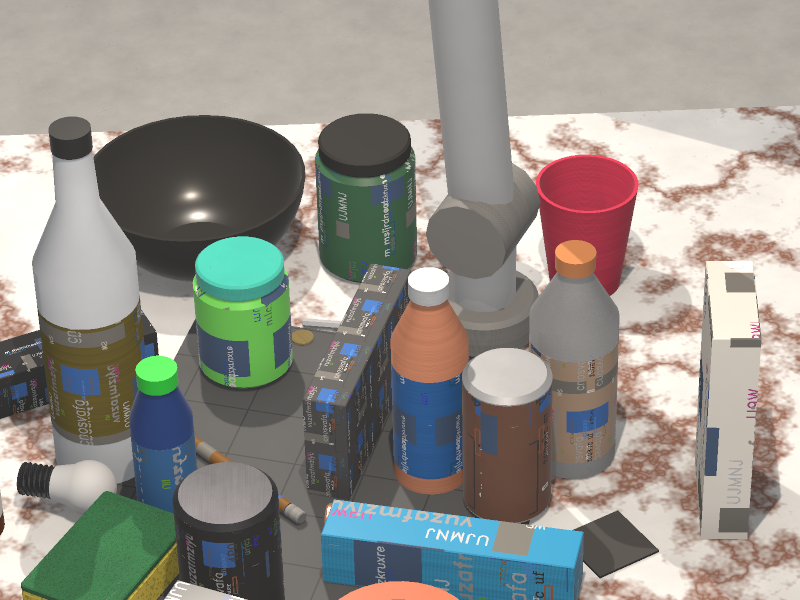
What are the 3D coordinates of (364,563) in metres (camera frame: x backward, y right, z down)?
(-2.039, -0.026, 0.190)

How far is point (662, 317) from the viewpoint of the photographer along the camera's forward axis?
230.7cm

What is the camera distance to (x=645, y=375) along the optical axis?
224.7cm

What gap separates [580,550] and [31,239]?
0.635 metres

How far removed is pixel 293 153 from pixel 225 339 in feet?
0.768

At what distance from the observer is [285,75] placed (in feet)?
12.258

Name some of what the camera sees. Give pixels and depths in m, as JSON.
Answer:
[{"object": "box", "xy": [727, 399], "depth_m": 2.009}, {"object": "jar", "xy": [365, 195], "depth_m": 2.291}]

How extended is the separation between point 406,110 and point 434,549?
1.700m

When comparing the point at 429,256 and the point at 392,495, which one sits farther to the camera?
the point at 429,256

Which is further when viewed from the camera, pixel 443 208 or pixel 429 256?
pixel 429 256

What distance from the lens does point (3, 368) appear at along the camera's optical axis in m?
2.207

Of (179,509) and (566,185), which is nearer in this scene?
(179,509)

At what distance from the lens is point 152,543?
6.699 feet

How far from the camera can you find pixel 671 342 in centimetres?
228.0

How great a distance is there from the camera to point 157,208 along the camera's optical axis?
7.939ft

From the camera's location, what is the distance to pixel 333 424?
2089 millimetres

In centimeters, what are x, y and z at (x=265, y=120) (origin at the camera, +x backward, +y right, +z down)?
(-365.1, -17.4, -23.2)

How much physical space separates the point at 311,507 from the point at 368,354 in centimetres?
12.3
